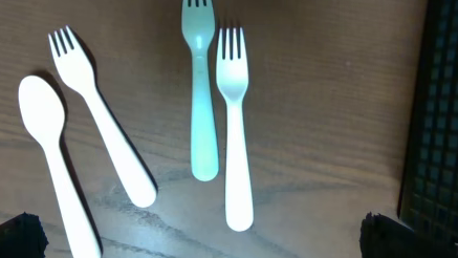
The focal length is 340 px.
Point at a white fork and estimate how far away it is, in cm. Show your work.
Position in the image: (232, 55)
Edge pixels: (231, 46), (238, 230)
Size in pixels = √((238 − 231)² + (230 − 46)²) = 184 px
Physical size ≈ 15.0 cm
Distance from the camera = focal length × physical size ÷ size in pixels = 340 × 15.0 ÷ 184 = 27.7 cm
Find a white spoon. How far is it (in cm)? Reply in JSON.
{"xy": [43, 113], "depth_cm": 27.1}
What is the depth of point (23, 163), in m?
0.278
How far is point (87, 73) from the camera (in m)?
0.271
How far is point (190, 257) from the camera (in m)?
0.281
